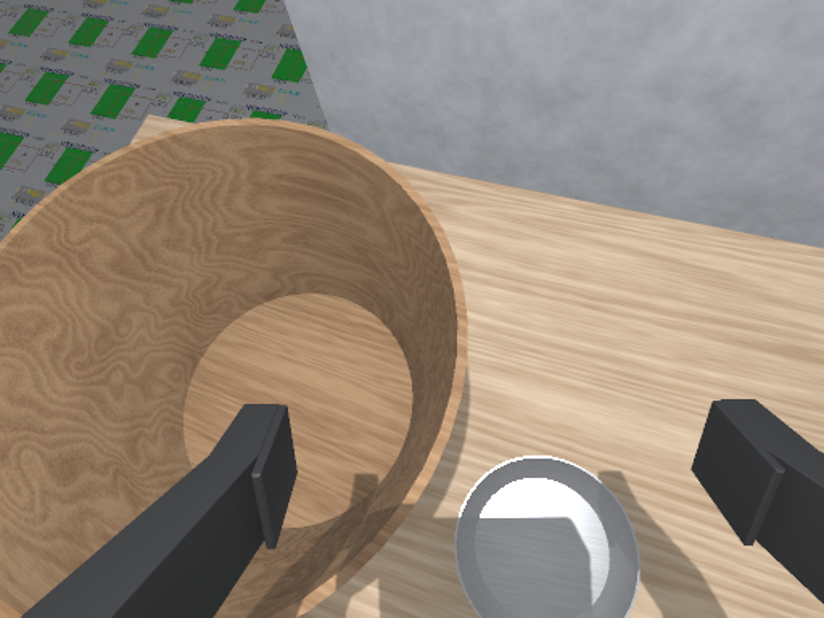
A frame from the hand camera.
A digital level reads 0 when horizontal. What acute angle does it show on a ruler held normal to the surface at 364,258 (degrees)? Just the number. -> 13
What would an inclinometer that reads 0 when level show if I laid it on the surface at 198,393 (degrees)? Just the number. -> 0
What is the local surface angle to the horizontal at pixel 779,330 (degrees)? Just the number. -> 0
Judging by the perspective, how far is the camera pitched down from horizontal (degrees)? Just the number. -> 67
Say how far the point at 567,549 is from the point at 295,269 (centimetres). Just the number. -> 25.9
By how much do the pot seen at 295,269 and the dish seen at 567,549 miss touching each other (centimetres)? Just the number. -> 4.2
